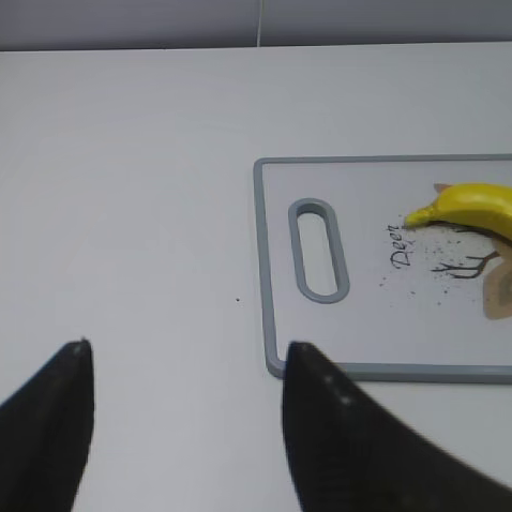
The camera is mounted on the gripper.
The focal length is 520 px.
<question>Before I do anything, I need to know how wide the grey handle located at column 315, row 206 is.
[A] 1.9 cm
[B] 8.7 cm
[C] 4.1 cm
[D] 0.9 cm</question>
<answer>[C] 4.1 cm</answer>
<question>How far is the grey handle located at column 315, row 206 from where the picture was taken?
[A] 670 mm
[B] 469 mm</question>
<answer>[B] 469 mm</answer>
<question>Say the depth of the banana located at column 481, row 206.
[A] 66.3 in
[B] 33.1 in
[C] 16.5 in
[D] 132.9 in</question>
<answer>[C] 16.5 in</answer>
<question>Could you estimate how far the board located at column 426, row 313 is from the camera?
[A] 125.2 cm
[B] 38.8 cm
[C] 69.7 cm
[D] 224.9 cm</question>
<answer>[B] 38.8 cm</answer>
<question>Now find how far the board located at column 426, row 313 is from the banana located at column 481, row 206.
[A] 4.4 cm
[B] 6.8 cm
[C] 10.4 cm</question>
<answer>[C] 10.4 cm</answer>
